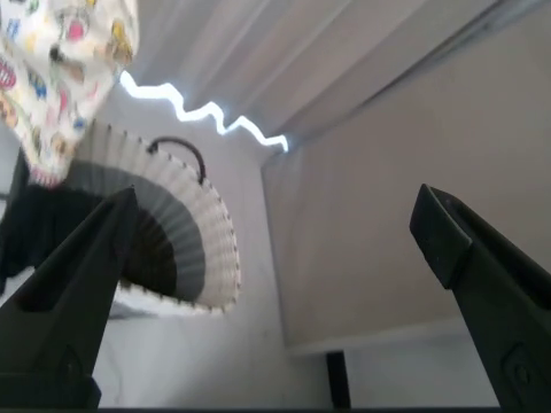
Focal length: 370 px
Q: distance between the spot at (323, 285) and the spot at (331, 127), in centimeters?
Around 61.9 cm.
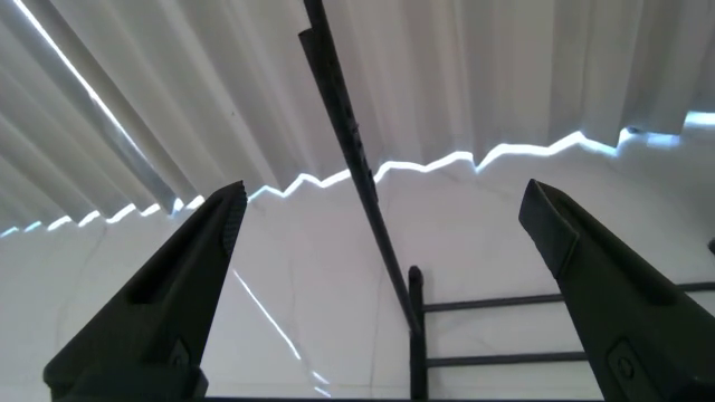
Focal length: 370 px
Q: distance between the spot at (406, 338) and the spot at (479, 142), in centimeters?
Around 73.4 cm.
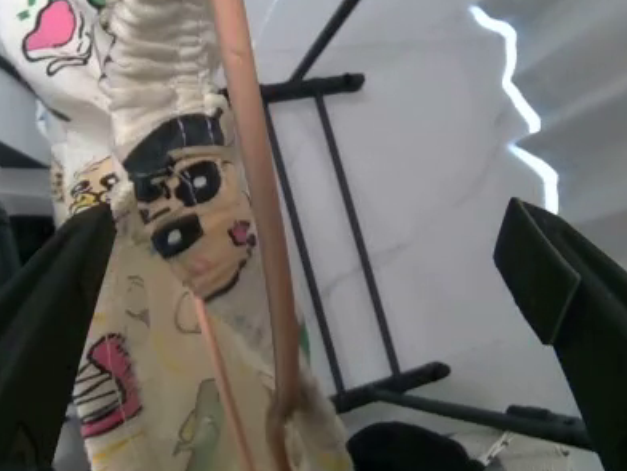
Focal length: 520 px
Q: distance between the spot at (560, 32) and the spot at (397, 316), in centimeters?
Around 84.4 cm.
